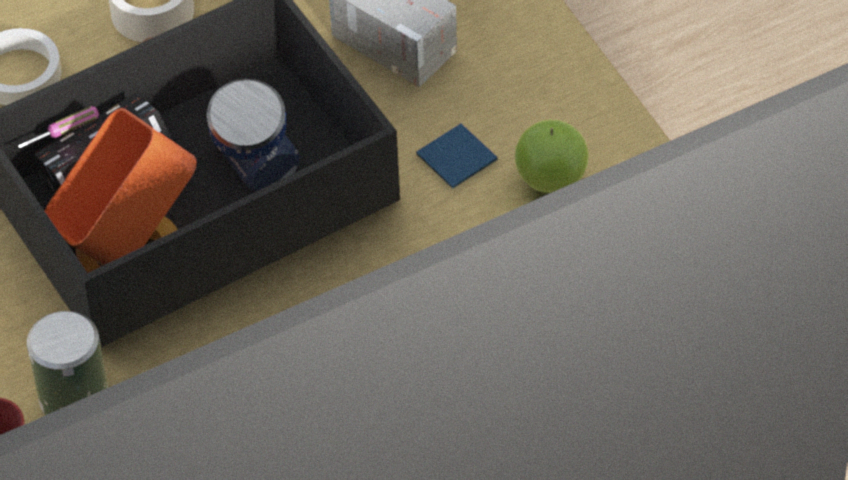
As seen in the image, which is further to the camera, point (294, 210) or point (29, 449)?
point (294, 210)

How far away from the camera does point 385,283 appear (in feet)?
9.254

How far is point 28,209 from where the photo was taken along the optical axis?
340.4cm

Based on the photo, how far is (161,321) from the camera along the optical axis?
3.433m

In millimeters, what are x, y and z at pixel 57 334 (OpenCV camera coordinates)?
(-378, 97, 3289)

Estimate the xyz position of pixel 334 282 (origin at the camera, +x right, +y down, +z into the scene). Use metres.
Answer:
(-0.097, 0.046, 3.459)

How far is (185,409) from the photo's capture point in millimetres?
2803

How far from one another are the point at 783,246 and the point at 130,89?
32.64 inches

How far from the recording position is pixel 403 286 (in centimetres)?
283.3

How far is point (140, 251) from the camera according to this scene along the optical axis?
10.958 feet

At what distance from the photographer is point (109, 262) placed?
3380mm

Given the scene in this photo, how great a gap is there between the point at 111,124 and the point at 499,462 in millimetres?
615

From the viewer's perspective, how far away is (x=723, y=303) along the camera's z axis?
3126 millimetres

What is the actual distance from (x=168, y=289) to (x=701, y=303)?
62.1cm

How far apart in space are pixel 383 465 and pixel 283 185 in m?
0.463

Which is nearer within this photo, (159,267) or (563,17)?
(159,267)

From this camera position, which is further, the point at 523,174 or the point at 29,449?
the point at 523,174

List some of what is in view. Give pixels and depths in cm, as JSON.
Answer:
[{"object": "can", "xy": [65, 359], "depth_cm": 326.9}, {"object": "bin", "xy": [120, 188], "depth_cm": 335.1}]
